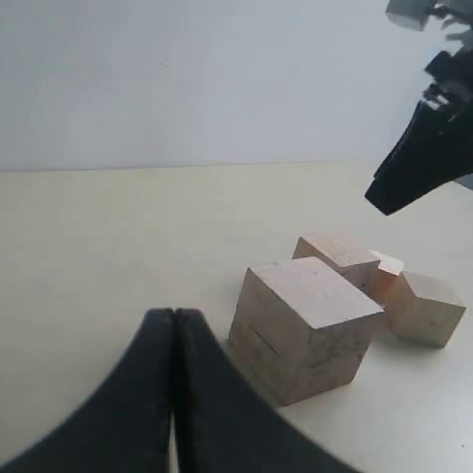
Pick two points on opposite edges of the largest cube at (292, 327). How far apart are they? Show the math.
True size ≈ 12.0 cm
Edges: (241, 288), (354, 376)
Size in the image = √((354 - 241)² + (376 - 288)²) = 143 px
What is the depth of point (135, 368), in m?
0.09
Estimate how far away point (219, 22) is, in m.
0.73
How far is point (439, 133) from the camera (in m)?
0.28
